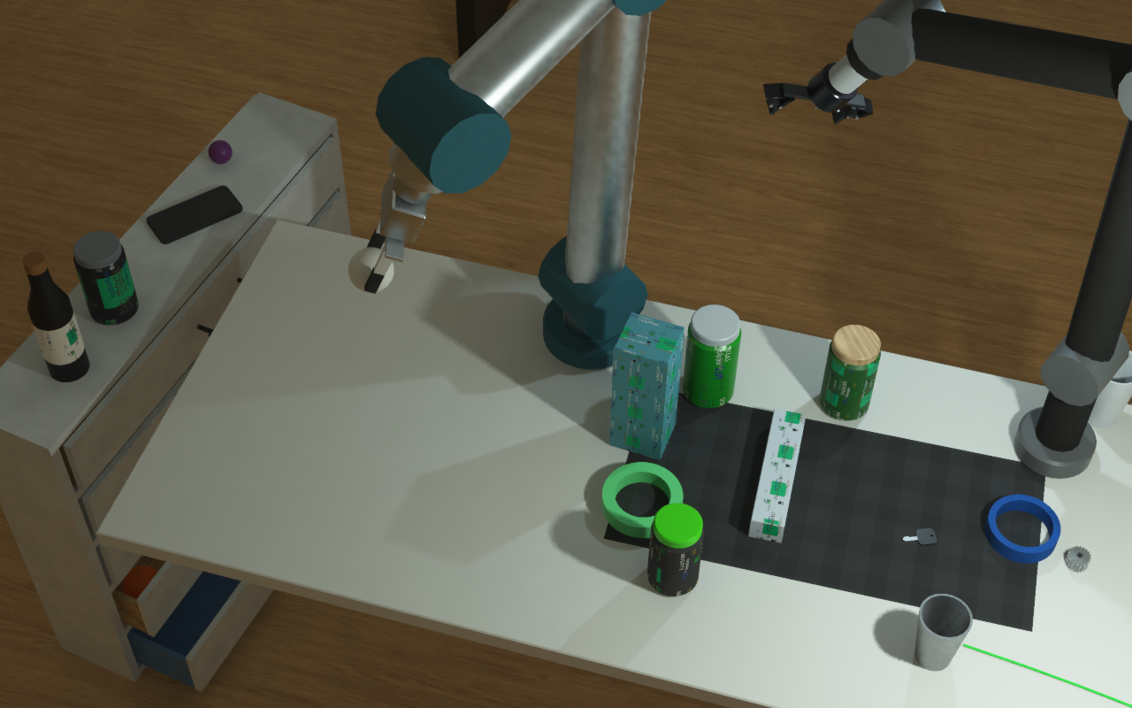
**Has the gear at pixel (x=1078, y=559) got more than 3.7 feet of space between it and the camera? Reply YES or NO.**
YES

**Is the point at (x=480, y=47) nearer the camera than the point at (x=648, y=454) is? Reply YES or NO.**
YES

**does the camera sit more than 4.1 feet from the ball at pixel (x=365, y=267)
Reply YES or NO.**
YES

**Looking at this photo, what's the depth of the key at pixel (x=923, y=537)?**
7.3 feet

**Can you measure the gear at pixel (x=1078, y=559) to the point at (x=751, y=157)?**
5.8 feet

